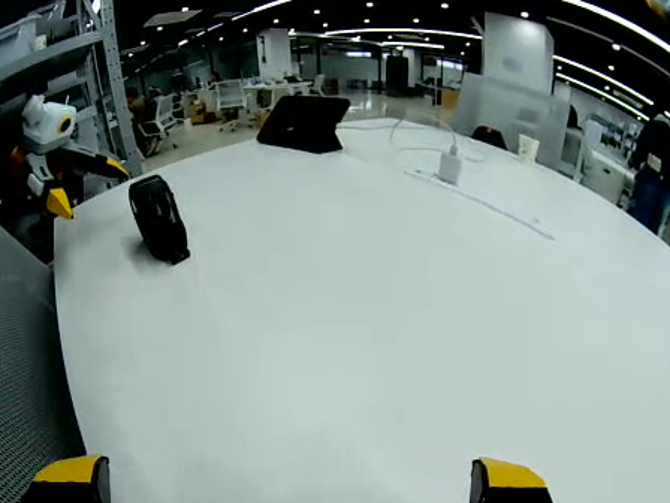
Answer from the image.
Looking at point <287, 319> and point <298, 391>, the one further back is point <287, 319>.
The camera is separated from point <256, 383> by 7.6 inches.
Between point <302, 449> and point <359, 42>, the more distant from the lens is point <359, 42>.
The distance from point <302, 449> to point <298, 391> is 1.6 inches.
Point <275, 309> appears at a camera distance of 10.1 inches.
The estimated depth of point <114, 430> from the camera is 5.8 inches.
